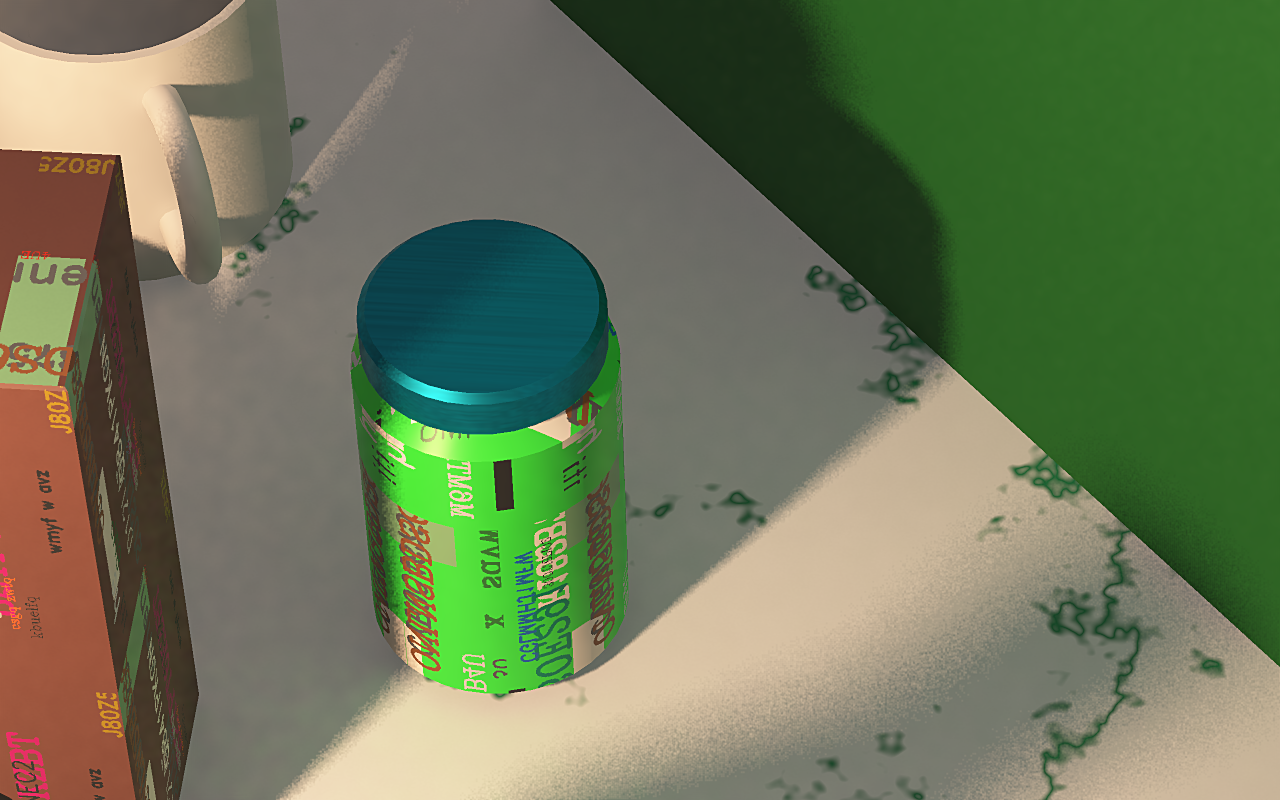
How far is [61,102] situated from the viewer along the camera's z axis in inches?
51.00

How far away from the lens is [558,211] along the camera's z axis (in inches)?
53.59

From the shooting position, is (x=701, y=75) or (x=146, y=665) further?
(x=701, y=75)

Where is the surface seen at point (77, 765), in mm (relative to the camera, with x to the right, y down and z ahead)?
(-135, 88, 1155)

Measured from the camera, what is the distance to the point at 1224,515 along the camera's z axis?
1.234 m

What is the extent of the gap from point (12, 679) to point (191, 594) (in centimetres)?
14.4

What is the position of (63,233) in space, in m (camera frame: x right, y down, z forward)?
(-0.129, -0.037, 1.082)

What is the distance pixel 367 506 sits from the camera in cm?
121.9

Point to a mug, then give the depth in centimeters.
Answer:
(158, 113), 128.5 centimeters

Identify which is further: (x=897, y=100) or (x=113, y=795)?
(x=897, y=100)

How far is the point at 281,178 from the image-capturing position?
1360 mm

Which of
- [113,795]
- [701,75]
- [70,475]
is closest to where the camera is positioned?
[70,475]

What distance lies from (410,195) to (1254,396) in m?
0.284

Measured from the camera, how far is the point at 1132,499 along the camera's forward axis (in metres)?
1.270

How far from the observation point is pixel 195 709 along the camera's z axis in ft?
4.083

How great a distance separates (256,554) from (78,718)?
14.7cm

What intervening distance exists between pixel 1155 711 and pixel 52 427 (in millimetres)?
326

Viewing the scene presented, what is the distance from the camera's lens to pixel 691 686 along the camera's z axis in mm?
1248
